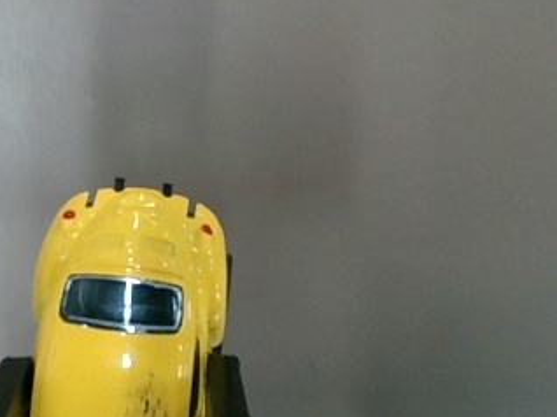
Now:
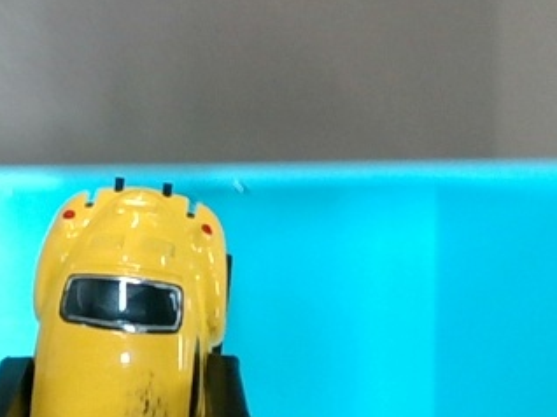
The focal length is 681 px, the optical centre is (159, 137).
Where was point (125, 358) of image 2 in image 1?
moved
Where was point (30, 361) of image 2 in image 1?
on the gripper
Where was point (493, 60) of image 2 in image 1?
out of view
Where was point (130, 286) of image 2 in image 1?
moved
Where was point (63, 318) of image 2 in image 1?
moved
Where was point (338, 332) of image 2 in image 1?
out of view
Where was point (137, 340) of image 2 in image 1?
moved
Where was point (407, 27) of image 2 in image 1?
out of view
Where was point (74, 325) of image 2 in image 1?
moved
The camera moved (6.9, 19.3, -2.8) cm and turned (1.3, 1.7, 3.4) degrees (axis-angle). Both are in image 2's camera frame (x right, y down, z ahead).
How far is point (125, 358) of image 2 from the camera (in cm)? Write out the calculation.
In image 1: it moved, so can't triangulate
Depth ≈ 13.9 cm
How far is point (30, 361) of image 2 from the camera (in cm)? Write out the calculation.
In image 1: it moves with the camera, so can't triangulate
Depth ≈ 15.8 cm
